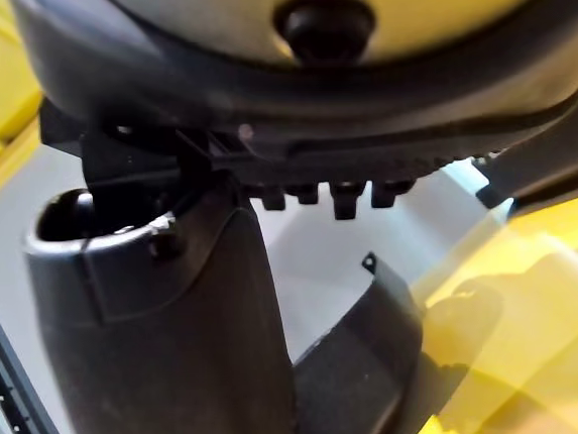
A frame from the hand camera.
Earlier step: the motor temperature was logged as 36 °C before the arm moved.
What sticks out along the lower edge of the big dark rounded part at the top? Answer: A row of small teeth
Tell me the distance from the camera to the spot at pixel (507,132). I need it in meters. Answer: 0.063 meters
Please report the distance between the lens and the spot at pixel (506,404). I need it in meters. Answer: 0.106 meters
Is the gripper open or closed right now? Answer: I can't tell for sure, because no gripper fingers can be clearly made out in this view.
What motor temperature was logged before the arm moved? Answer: The motor temperature was logged as 36 °C.
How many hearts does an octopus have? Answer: Three hearts
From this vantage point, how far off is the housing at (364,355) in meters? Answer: 0.111 meters
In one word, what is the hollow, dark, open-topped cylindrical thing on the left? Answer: Tube
